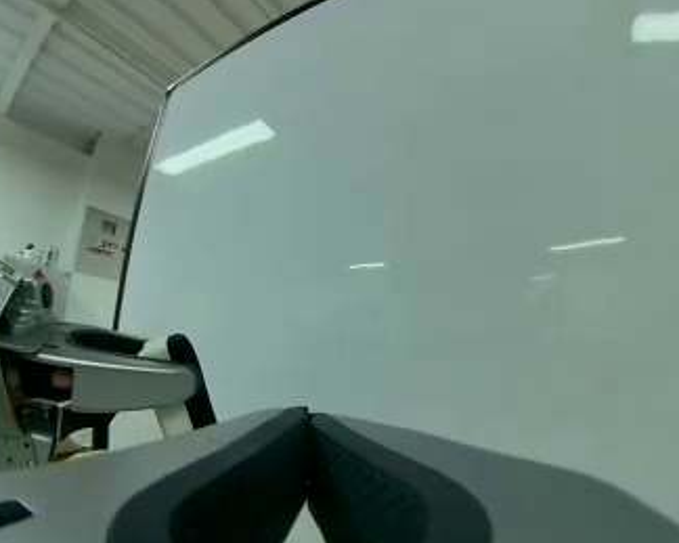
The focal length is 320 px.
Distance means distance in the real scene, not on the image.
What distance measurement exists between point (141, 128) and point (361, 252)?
2.784 metres

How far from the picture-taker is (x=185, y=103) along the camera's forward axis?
488 millimetres

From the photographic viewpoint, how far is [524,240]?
0.225 metres

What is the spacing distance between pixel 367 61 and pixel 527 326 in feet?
1.033

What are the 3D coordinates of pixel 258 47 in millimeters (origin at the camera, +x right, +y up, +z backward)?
(-121, 352, -420)

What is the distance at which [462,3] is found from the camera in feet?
0.916

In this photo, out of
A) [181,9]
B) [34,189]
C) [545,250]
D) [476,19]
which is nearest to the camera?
[545,250]

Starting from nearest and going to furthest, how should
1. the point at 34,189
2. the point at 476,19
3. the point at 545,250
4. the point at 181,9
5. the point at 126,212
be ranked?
the point at 545,250 → the point at 476,19 → the point at 181,9 → the point at 34,189 → the point at 126,212

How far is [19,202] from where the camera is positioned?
65.96 inches

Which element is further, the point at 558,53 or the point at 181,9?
the point at 181,9

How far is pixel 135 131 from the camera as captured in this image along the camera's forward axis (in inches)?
87.23

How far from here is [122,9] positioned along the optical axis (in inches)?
45.94

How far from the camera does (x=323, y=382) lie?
278mm

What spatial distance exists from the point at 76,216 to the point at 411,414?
2887 mm

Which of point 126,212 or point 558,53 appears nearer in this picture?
point 558,53

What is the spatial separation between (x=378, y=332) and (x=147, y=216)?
42.5 centimetres

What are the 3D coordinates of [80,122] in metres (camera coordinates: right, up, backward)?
(-2.156, 1.244, -1.997)

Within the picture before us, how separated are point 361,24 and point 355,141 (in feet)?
0.593

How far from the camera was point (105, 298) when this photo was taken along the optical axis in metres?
2.205

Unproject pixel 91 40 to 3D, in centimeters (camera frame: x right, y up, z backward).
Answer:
(-148.8, 140.5, -130.9)

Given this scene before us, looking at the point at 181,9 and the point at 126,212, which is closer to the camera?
the point at 181,9

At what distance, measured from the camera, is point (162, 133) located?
1.659 ft

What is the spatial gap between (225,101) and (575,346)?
51.7cm
